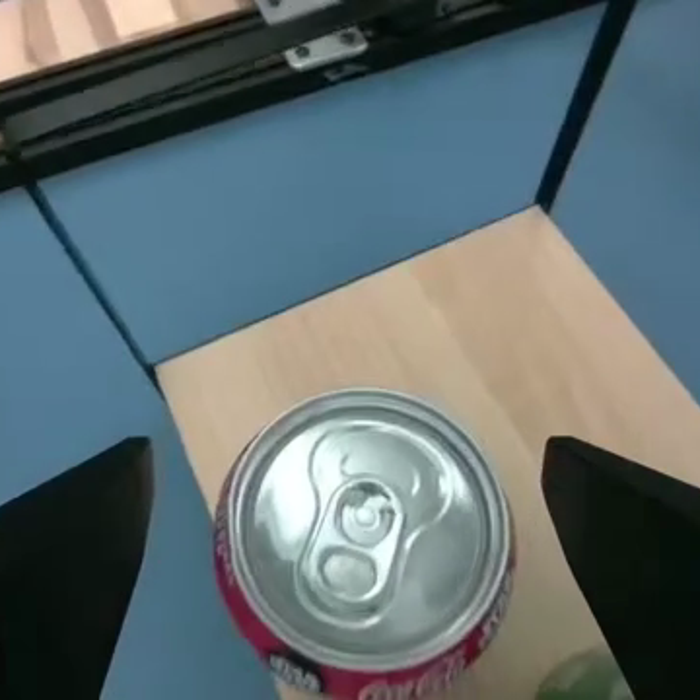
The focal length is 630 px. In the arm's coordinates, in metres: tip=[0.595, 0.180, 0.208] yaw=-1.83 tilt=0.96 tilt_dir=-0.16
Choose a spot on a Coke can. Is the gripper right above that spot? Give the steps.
Coke can: at (364, 539)
Spot straight below the gripper: (356, 505)
Gap right in the image ~ 0.001 m
Gap up in the image ~ -0.007 m
Image right, in the arm's axes = (cos(yaw), sin(yaw)) = (cos(-1.83), sin(-1.83)) = (-0.256, -0.967)
Image up, in the arm's axes = (-sin(yaw), cos(yaw)) = (0.967, -0.256)
Move = gap right * image right + gap up * image up = 0.001 * (-0.256, -0.967) + (-0.007) * (0.967, -0.256) = (-0.007, 0.001) m
Goal = tip + move = (0.595, 0.180) + (-0.007, 0.001) = (0.588, 0.181) m
Distance to move = sqrt((-0.007)**2 + 0.001**2) = 0.007 m
Lined up (within 0.02 m)? 0.007 < 0.02, so yes
